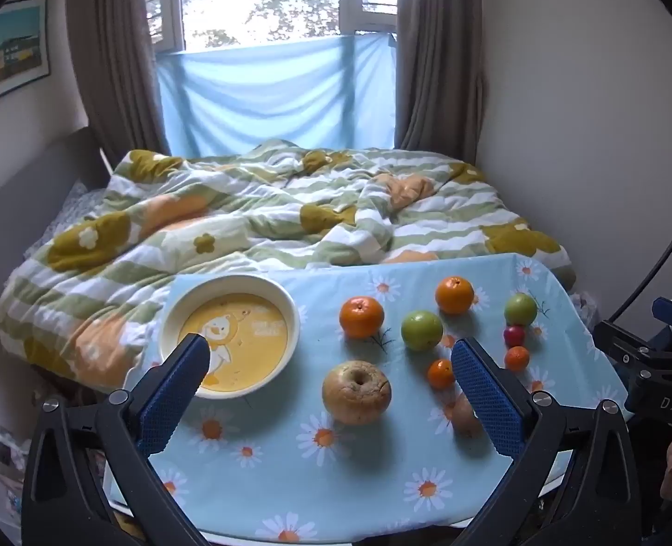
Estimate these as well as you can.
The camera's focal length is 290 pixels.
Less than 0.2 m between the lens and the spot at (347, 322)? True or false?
false

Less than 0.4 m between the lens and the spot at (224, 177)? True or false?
false

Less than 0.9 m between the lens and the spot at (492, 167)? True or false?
false

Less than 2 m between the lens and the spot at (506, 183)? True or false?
true

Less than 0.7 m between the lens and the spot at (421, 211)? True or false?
false

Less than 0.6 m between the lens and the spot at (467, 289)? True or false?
true

